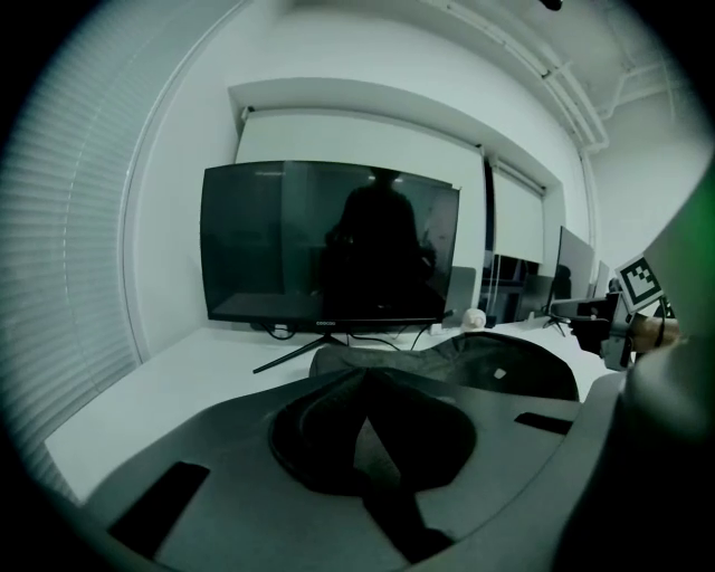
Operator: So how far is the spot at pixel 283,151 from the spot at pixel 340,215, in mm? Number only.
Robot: 568
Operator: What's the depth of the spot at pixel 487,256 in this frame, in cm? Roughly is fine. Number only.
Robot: 86
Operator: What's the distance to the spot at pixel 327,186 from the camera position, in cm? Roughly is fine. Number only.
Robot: 31
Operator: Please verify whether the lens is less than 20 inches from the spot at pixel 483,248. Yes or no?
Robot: No
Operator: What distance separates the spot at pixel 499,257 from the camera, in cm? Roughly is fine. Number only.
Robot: 89
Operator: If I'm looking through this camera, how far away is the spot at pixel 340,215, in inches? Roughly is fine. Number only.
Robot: 13
